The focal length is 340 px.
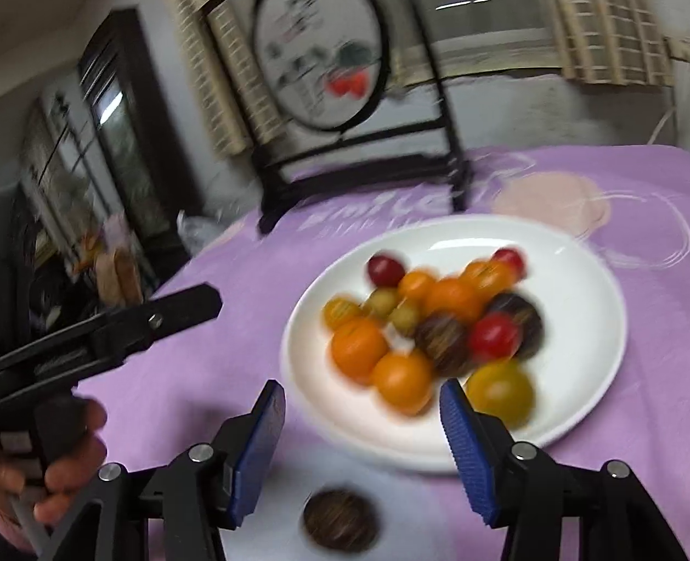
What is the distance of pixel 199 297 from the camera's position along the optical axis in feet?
0.469

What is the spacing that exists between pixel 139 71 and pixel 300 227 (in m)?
1.434

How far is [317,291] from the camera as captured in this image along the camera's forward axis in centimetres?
30.5

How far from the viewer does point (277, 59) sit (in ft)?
1.566

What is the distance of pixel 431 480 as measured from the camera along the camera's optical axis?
0.529ft

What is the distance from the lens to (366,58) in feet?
1.224

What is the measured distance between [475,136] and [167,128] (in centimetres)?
136.1

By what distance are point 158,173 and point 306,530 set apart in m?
1.621

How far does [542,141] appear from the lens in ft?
2.827

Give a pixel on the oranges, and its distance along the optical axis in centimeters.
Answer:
(403, 383), 18.5 centimeters

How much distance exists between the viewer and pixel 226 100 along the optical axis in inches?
41.07

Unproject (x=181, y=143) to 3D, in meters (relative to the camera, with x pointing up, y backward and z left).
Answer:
(0.695, -1.460, 0.825)

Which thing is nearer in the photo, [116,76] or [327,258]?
[327,258]

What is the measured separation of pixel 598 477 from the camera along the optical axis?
55mm

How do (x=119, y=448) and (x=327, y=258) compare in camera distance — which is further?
(x=327, y=258)

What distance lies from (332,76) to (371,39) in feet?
0.325

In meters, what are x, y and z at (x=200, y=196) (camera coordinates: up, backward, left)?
(0.434, -1.585, 0.742)

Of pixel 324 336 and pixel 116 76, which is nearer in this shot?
pixel 324 336
